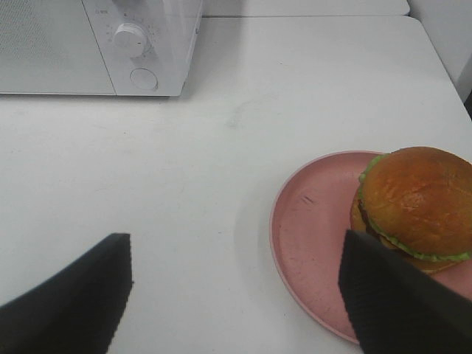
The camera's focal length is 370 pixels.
Of the round pink plate at x=312, y=206 and the microwave at x=64, y=47, which is closer to the fingertips on the gripper? round pink plate
Determine which of the burger and the round button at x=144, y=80 is farther from the gripper's fingertips and name it. round button
